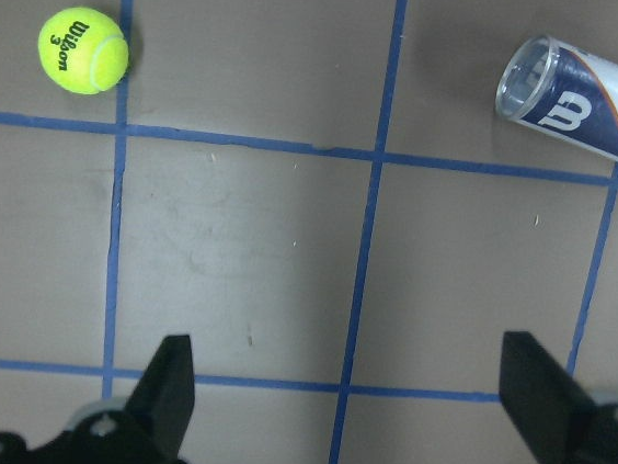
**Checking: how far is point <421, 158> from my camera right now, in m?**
About 0.488 m from the camera.

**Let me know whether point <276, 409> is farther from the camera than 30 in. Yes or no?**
No

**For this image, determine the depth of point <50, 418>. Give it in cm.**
Somewhere near 52.1 cm.

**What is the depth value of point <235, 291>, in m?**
0.505 m.

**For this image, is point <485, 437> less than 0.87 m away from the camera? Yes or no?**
Yes

